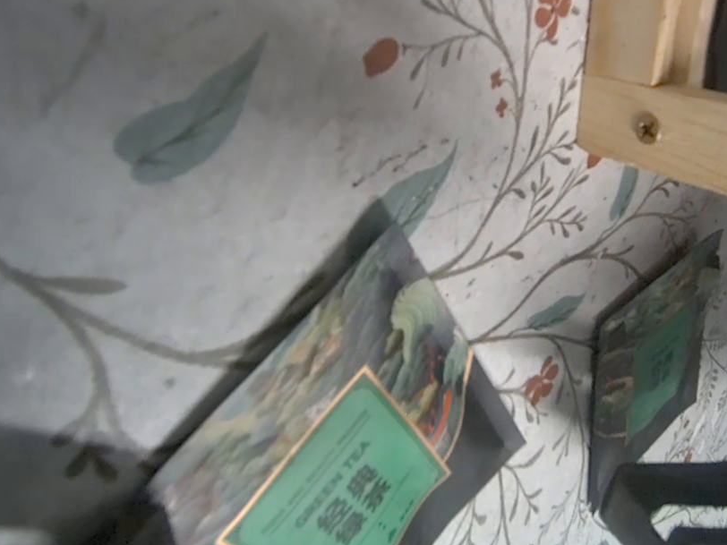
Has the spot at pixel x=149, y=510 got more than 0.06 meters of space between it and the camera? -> yes
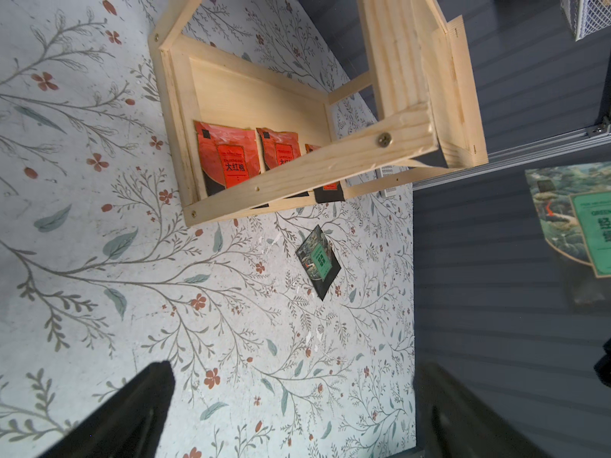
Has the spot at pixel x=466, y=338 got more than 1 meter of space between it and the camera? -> no
